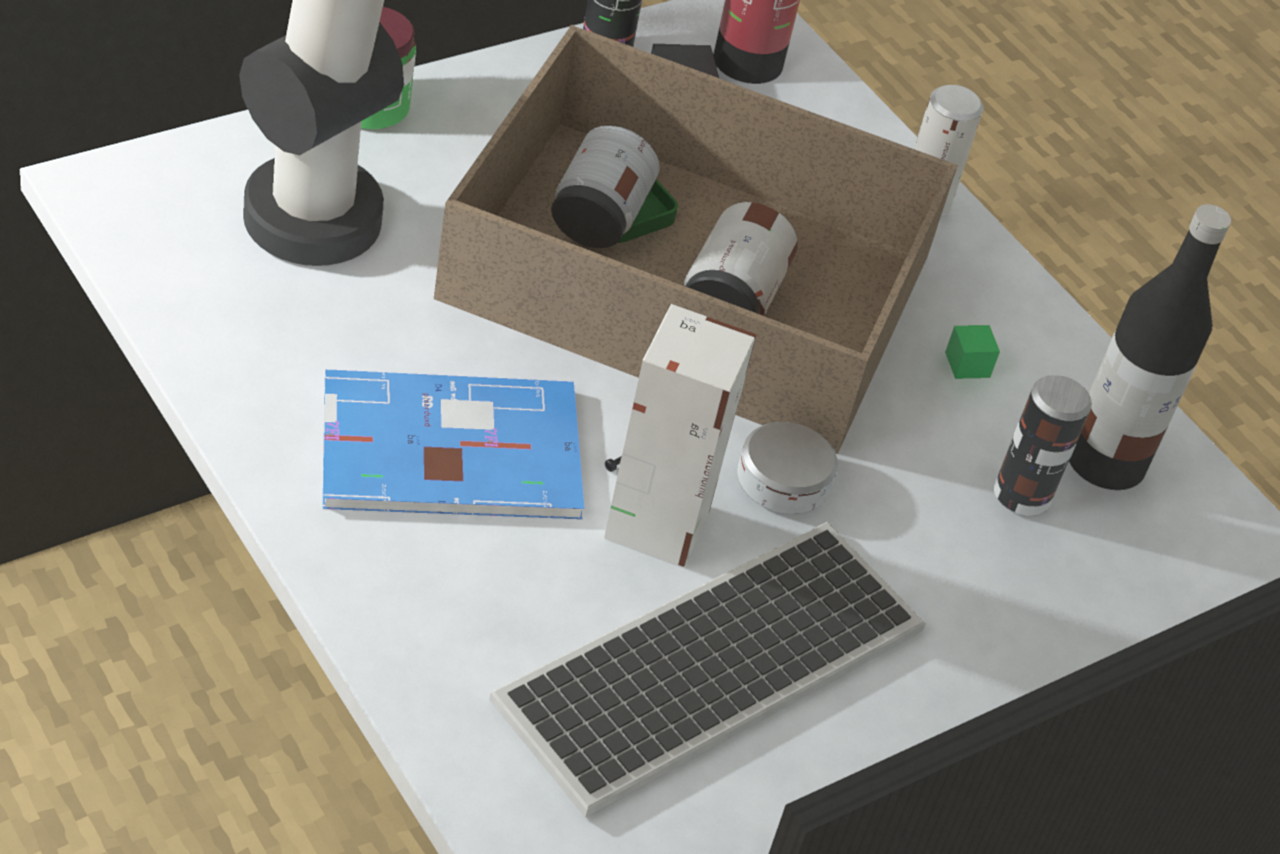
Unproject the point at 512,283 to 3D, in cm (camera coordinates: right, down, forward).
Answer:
(-11.5, -13.0, 212.6)

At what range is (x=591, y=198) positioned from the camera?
2174 millimetres

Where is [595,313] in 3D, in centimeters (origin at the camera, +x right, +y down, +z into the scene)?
(-4.0, -10.2, 211.3)

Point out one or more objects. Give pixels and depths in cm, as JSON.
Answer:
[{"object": "keyboard", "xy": [704, 667], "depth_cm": 190.8}, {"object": "jar", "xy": [604, 186], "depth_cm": 218.2}]

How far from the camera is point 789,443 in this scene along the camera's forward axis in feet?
6.793

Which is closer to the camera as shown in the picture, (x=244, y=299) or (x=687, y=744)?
(x=687, y=744)

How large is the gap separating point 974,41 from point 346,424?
7.522 ft

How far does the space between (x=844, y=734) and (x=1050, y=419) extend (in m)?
0.333

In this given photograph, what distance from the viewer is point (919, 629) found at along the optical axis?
6.507 feet

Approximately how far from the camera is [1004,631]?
2006 millimetres

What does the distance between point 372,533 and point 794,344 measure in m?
0.401

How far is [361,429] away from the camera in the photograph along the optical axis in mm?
2032

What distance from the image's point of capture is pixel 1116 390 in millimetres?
2067

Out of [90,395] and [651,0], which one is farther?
[651,0]

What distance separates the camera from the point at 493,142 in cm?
215.6

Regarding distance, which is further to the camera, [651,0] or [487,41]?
[651,0]

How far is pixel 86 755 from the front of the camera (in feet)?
9.198

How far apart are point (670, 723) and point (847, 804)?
0.592 meters
